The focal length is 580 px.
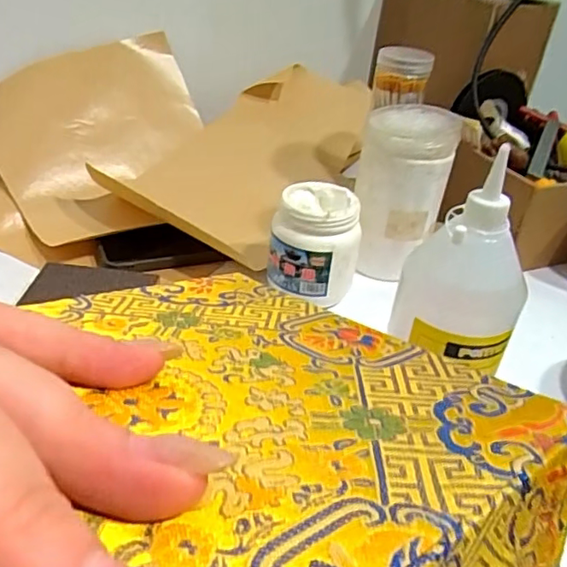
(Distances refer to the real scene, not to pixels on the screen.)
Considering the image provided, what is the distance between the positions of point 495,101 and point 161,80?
39.0 centimetres

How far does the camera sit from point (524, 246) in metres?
0.585

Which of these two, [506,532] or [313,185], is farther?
[313,185]

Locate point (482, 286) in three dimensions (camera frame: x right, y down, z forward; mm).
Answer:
(117, 2, 340)

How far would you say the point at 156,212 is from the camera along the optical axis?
54.2cm

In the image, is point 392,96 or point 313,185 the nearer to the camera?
point 313,185

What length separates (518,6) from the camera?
0.630 metres

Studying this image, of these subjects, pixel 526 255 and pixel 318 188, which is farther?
pixel 526 255

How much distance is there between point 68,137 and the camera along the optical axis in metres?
0.624

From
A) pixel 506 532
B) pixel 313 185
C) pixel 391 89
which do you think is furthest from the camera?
pixel 391 89

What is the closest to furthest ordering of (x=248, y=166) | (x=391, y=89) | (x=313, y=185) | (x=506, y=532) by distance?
(x=506, y=532), (x=313, y=185), (x=391, y=89), (x=248, y=166)

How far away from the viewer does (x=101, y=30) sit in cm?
64.7

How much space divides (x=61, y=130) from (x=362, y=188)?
1.098ft

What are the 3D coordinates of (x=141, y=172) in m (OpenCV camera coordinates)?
(-0.160, -0.126, 0.652)

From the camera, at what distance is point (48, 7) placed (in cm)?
58.0

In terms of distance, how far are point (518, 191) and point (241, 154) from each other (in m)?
0.310

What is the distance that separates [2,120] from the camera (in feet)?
2.057

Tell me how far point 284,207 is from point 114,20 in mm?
324

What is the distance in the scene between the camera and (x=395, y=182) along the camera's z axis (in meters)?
0.509

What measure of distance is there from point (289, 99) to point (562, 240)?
0.356 m

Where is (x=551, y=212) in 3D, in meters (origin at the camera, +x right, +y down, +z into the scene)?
(0.264, -0.070, 0.570)

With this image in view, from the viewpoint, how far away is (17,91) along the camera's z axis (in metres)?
0.628

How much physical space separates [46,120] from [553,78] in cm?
68.7
